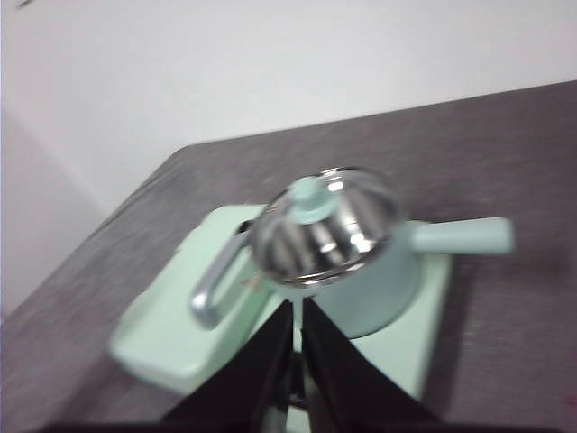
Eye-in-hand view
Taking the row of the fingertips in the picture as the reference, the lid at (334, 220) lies above it.
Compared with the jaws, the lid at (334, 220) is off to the right.
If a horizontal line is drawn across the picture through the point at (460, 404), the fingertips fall above it.
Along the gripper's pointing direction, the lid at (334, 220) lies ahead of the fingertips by 240 millimeters.
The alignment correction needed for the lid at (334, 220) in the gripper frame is 35 millimeters to the right and 67 millimeters down.
